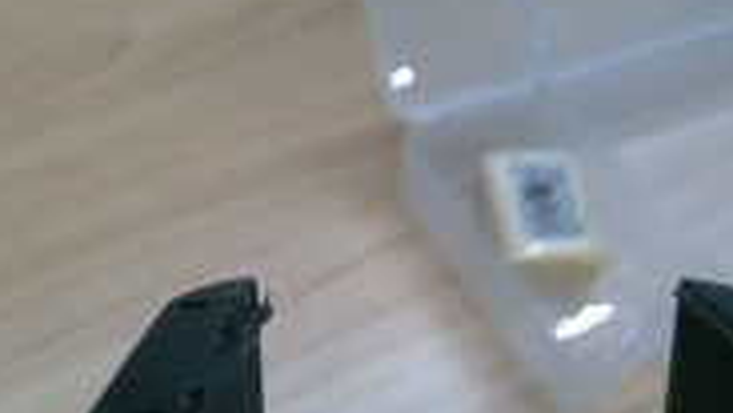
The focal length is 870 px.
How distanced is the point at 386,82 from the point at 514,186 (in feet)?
0.12

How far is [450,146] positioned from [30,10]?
0.408 ft

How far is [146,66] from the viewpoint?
9.27 inches

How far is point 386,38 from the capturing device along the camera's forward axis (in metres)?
0.19

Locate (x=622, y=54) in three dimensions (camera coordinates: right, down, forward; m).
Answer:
(0.066, -0.038, 0.226)

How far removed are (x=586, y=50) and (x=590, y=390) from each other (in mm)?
90

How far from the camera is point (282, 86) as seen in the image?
0.24 metres

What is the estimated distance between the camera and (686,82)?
24.9 cm

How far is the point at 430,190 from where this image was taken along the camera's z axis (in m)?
0.20

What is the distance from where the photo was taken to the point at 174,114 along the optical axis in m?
0.22

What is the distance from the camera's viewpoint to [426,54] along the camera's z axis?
7.81 inches

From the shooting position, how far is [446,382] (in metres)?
0.18

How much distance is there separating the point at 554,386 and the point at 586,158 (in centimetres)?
6.0

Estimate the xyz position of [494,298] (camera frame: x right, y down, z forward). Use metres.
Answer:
(0.028, 0.020, 0.187)

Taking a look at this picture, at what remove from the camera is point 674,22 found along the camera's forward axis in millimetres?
234

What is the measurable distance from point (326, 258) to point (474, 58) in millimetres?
57

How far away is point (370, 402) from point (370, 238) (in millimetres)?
44

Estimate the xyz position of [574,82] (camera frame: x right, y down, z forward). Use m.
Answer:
(0.052, -0.030, 0.220)
